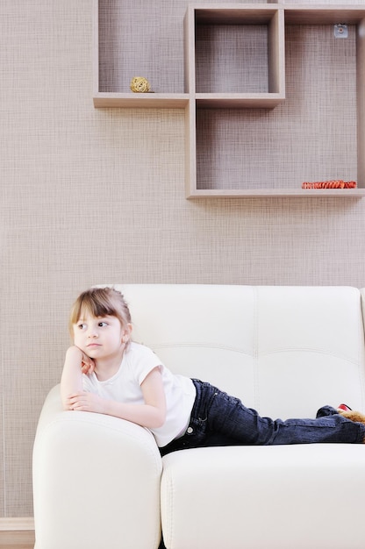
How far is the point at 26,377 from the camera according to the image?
257 cm

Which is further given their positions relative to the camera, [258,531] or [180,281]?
[180,281]

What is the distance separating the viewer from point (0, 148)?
2568mm

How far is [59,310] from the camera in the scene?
8.47 feet

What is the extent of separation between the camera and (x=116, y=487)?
5.40 feet

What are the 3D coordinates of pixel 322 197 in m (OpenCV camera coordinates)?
(0.52, -0.28, 2.64)

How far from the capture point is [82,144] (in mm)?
2580

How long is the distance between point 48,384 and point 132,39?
4.25 feet

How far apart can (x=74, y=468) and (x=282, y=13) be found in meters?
1.68

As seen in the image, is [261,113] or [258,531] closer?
[258,531]

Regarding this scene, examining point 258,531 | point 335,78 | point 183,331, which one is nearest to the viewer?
point 258,531

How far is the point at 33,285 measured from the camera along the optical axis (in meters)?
2.58

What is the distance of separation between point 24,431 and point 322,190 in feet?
4.46

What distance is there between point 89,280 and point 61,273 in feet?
0.33

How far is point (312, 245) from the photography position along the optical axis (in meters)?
2.65

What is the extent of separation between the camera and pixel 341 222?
8.71ft

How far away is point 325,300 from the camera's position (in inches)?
91.5

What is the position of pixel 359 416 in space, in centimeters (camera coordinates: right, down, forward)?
(51, 41, 207)

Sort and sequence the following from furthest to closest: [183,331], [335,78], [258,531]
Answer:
[335,78] → [183,331] → [258,531]

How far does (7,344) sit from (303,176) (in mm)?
1244

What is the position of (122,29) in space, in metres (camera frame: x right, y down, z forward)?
(-0.22, -0.90, 2.62)

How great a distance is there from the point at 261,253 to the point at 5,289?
3.08 feet
